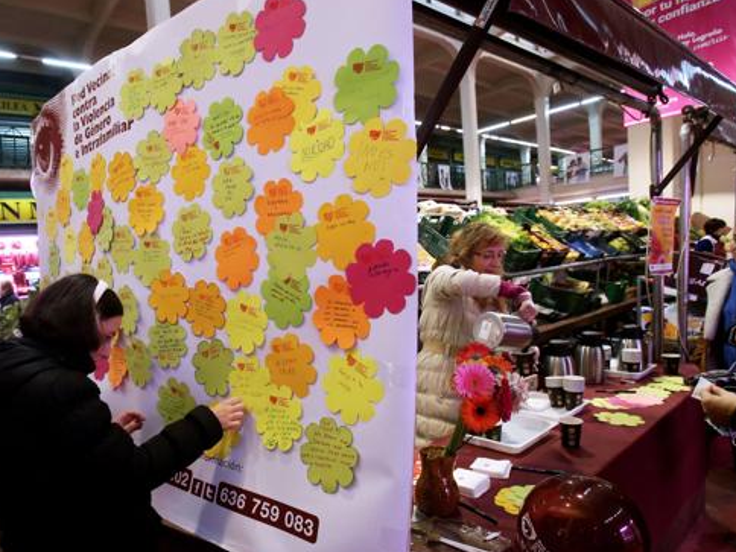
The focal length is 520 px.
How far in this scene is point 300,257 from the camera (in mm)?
1038

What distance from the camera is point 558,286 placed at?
3663 mm

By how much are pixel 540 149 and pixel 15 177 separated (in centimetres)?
1193

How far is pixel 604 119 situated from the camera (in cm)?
2195

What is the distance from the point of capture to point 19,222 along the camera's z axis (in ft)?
32.2

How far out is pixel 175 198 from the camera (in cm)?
130

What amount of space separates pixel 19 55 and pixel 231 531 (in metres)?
11.8

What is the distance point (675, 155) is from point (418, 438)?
7880mm

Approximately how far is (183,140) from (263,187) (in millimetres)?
324

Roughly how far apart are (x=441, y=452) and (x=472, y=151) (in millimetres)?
10427

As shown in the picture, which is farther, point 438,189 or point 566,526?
point 438,189

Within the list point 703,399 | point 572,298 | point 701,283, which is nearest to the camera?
point 703,399

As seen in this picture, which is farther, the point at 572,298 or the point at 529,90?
the point at 529,90

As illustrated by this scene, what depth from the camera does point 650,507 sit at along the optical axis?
2.31 meters

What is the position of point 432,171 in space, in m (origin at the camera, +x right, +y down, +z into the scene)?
(2.18, -3.59, 18.13)

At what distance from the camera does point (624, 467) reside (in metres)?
2.04

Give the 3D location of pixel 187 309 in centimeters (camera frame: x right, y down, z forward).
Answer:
(-45, 8, 128)

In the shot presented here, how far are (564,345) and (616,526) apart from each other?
1890 mm

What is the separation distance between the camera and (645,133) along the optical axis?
8.92 meters

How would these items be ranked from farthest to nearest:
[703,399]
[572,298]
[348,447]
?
[572,298], [703,399], [348,447]

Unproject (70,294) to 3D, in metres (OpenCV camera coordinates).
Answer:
(-0.73, 0.04, 1.24)

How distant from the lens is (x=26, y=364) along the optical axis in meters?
1.13

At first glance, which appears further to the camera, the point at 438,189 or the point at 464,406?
the point at 438,189
